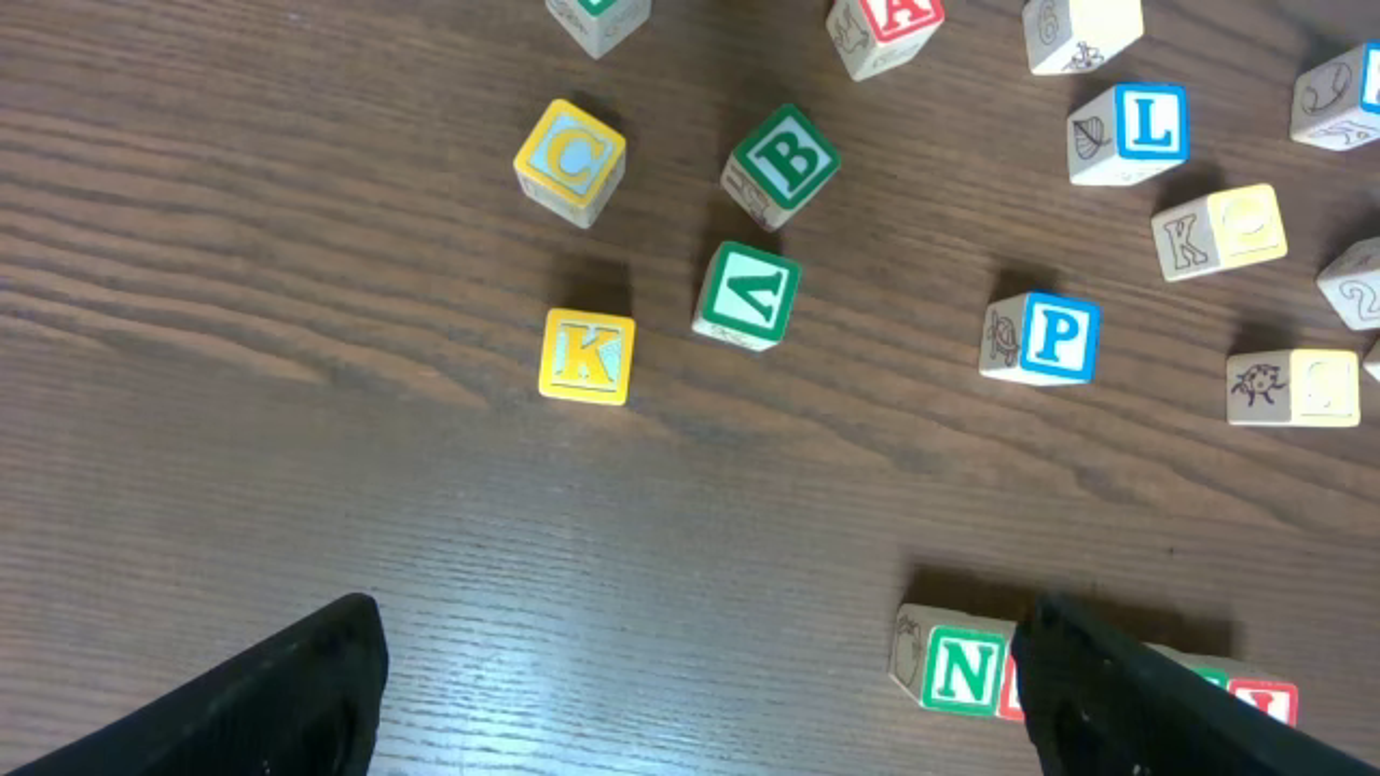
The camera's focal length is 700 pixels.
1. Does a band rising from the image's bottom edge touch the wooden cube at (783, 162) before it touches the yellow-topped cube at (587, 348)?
no
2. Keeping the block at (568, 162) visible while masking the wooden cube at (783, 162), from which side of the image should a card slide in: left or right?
right
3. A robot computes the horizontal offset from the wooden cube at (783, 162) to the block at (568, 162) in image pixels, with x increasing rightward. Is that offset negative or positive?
negative
